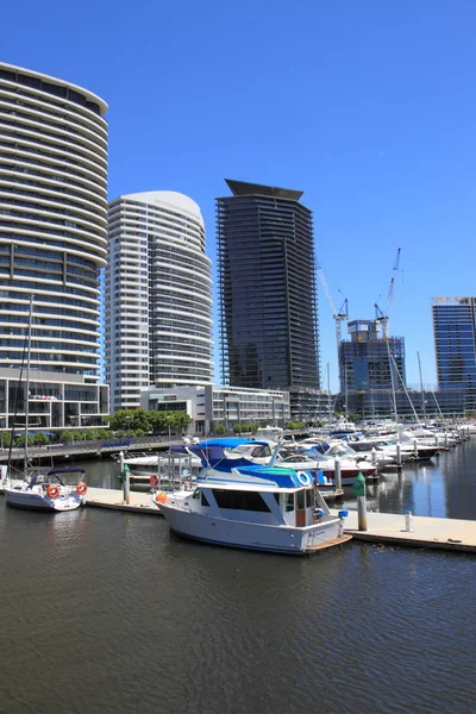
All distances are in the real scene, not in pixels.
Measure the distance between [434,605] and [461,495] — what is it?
101 ft

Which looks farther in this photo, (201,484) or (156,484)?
(156,484)

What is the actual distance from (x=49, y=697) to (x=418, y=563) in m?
16.8

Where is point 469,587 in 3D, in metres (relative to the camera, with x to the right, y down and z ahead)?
(9.36, 9.31, 22.11)

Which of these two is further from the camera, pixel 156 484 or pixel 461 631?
pixel 156 484

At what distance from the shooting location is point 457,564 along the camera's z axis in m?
24.6

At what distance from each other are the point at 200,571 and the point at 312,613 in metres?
7.04

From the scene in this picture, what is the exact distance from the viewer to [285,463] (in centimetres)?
5272

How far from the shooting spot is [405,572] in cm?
2406

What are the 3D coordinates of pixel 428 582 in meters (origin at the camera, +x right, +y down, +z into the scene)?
(7.97, 9.42, 22.83)

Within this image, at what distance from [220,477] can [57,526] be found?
12288 mm

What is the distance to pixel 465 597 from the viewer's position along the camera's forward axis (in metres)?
21.1

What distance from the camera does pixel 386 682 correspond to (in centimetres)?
1533

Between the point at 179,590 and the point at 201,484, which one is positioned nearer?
the point at 179,590

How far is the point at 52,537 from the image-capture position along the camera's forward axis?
3384 centimetres

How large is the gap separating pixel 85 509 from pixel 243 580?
2170 centimetres

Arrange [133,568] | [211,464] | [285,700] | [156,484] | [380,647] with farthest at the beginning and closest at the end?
[156,484], [211,464], [133,568], [380,647], [285,700]

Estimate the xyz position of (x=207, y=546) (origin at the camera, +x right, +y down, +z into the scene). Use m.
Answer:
(-1.66, 10.35, 29.83)

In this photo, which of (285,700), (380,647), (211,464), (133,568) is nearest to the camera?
(285,700)

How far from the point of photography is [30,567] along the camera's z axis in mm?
27391

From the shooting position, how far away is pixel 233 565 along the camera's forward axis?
86.6 feet

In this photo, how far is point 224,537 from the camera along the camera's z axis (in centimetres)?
2953

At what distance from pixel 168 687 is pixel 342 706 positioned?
15.8 ft
